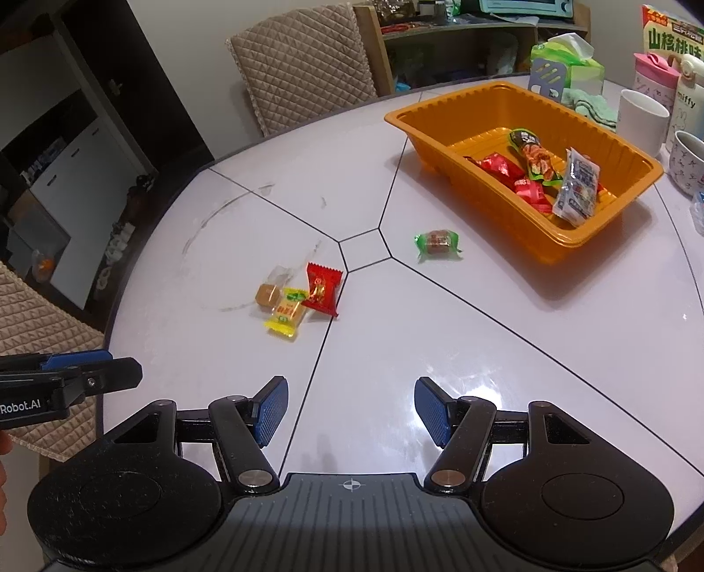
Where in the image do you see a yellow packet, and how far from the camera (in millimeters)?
(287,311), 293 millimeters

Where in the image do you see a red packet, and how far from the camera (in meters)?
(322, 290), 0.287 meters

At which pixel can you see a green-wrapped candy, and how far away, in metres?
[437, 243], 0.289 metres

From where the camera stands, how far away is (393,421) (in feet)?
0.76

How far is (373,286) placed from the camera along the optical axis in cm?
30.1

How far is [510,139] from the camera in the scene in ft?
1.12

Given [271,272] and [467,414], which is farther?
[271,272]

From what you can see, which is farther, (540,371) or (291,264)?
(291,264)

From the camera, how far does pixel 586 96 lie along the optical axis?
1.171ft

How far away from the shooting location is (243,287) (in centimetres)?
34.5

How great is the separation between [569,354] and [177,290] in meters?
0.43

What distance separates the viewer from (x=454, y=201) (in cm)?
33.6

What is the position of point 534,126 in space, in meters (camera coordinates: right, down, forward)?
(0.249, -0.242, 0.347)

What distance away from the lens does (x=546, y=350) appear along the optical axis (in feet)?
0.74

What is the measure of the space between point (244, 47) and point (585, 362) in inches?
46.90

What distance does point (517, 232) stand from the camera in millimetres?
273

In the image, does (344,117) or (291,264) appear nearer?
(291,264)

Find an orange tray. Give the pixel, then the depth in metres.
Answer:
[408, 128], 0.319 metres

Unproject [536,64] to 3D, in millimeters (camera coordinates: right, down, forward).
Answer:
(295, -381, 353)

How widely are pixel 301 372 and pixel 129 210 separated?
2699 mm

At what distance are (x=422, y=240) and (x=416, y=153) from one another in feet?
0.57

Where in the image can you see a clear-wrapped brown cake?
(269, 292)
